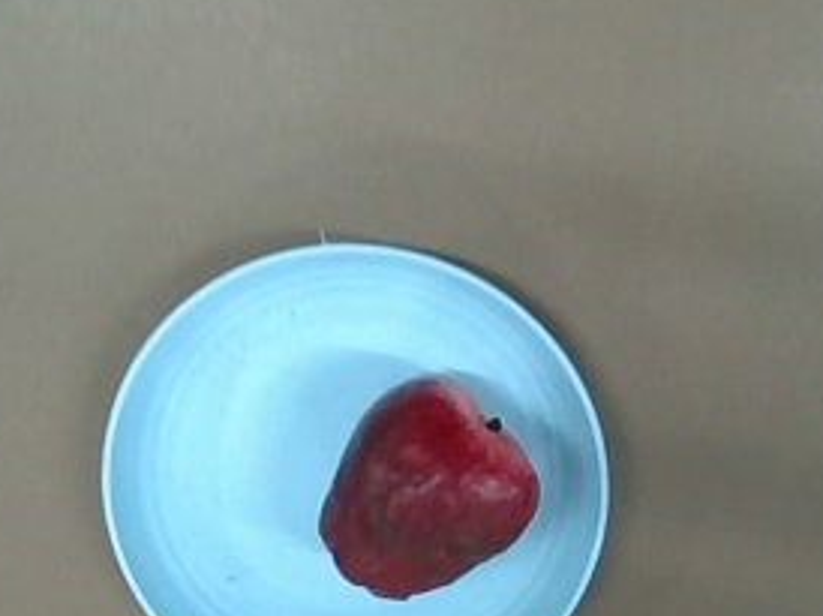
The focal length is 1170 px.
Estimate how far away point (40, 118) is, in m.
0.446
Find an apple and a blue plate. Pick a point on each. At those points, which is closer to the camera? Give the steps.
Apple: at (431, 488), depth ≈ 38.4 cm
Blue plate: at (211, 512), depth ≈ 48.2 cm
Compare the depths: 38.4 < 48.2
Closer to the camera: apple
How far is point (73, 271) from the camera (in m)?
0.461
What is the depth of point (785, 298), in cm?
46.0
